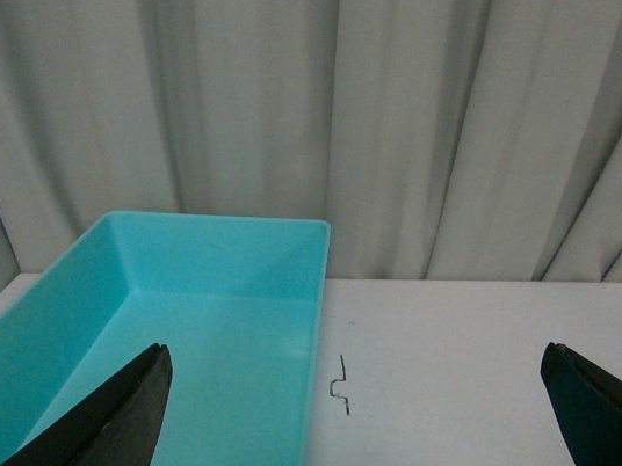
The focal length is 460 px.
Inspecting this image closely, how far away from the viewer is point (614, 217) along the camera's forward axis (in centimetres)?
53.2

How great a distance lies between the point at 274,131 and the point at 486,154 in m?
0.217

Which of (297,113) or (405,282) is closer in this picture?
(297,113)

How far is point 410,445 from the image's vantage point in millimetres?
376

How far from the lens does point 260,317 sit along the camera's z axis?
1.667 feet

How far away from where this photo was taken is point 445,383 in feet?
1.431

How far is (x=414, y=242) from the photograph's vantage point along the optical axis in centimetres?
55.3

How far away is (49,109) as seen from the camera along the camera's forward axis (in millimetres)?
475

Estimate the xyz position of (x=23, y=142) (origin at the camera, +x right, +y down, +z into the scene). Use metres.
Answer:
(-0.296, -0.094, 0.475)

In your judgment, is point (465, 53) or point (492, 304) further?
point (492, 304)

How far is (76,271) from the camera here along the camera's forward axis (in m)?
0.442

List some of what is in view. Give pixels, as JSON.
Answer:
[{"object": "turquoise bin", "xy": [311, 313]}, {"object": "small bent wire", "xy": [344, 378]}]

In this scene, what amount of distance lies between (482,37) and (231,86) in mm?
237

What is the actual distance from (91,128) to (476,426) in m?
0.473

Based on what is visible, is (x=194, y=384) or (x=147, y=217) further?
(x=147, y=217)

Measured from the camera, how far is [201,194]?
1.710 ft

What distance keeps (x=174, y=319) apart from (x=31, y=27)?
0.315m

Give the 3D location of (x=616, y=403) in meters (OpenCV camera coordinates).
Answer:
(0.053, 0.030, 0.078)
